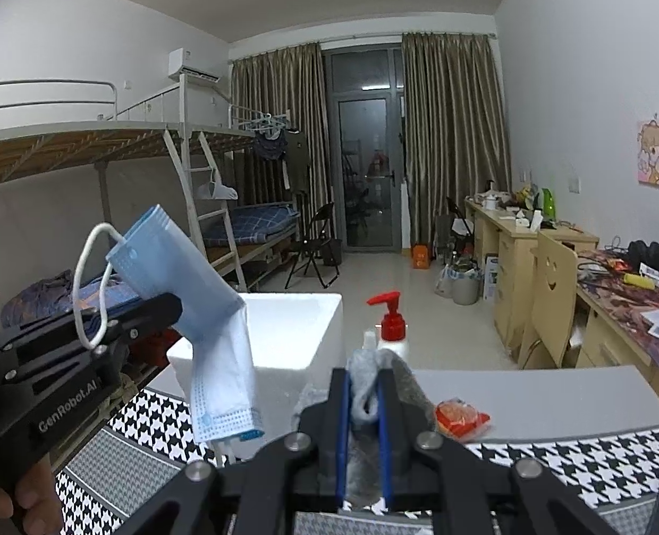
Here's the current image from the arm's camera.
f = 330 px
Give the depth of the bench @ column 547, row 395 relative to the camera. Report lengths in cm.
The depth is 39.5 centimetres.
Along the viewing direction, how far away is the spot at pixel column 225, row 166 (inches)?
The depth is 152.4 inches.
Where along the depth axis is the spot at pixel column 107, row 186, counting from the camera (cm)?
Around 219.1 centimetres.
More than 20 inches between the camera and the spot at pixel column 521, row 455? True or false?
false
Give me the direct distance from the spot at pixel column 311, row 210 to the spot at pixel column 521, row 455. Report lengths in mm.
They're about 3762 millimetres apart.
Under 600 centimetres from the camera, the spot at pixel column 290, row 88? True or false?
true
